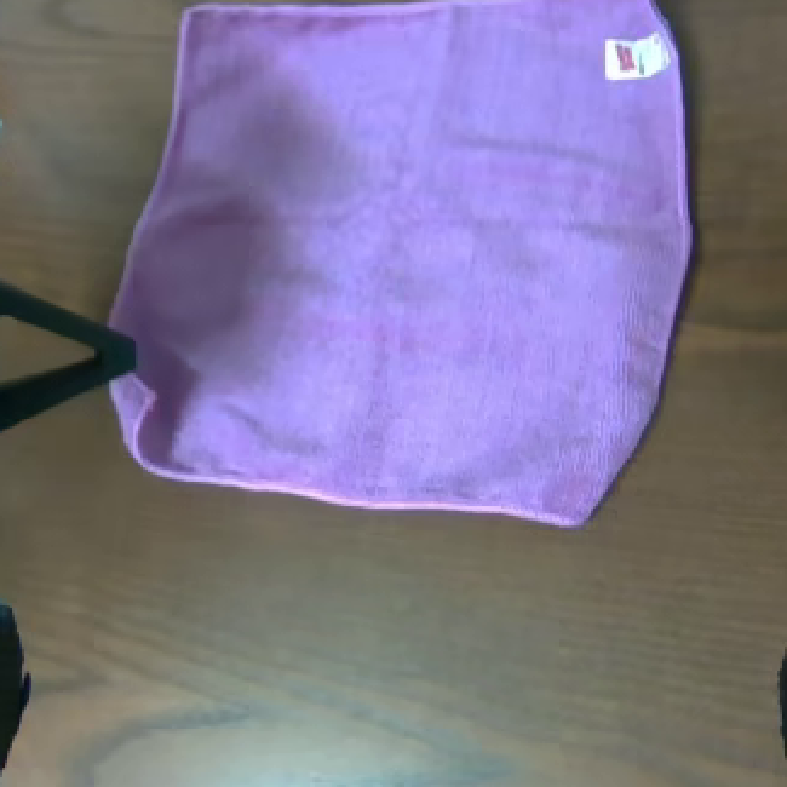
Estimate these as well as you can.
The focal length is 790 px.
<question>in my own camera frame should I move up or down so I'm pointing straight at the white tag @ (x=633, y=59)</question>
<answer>up</answer>
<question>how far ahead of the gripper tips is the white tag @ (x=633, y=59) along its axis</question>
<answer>0.360 m</answer>
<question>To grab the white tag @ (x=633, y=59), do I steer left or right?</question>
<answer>right</answer>
